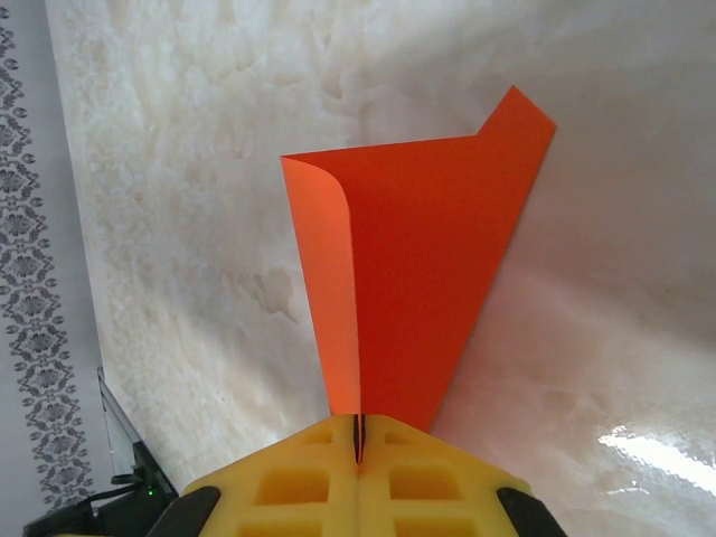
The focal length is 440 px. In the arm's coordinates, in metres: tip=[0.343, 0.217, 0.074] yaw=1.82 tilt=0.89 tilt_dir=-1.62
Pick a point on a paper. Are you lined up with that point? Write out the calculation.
Paper: pixel (425, 257)
Going straight down, the gripper lands at: (517, 359)
Offset right in the picture ≈ -0.013 m
Offset up in the picture ≈ 0.033 m
Picture right, in the arm's axes = (cos(yaw), sin(yaw)) = (cos(1.82), sin(1.82)) = (-0.247, 0.969)
Picture up, in the arm's axes = (-sin(yaw), cos(yaw)) = (-0.969, -0.247)
Move = offset right * picture right + offset up * picture up = -0.013 * (-0.247, 0.969) + 0.033 * (-0.969, -0.247) = (-0.029, -0.021) m
New position = tip + move = (0.343, 0.217) + (-0.029, -0.021) = (0.314, 0.196) m
Length of the move = sqrt((-0.029)^2 + (-0.021)^2) = 0.036 m
Lined up (within 0.02 m)? 0.036 >= 0.02, so no
